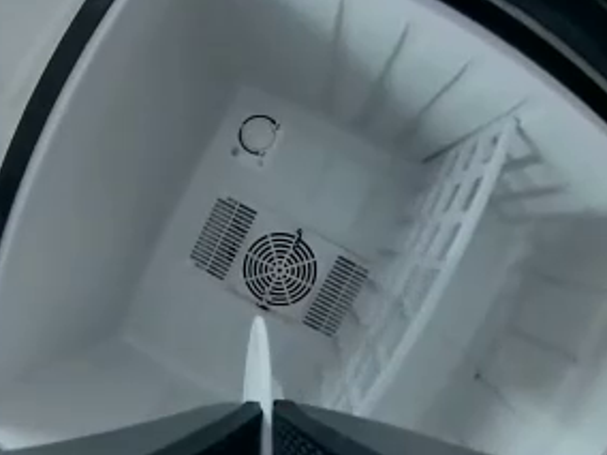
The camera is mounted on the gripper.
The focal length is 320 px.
For the fan seen at 278,265, the width is 82 mm.
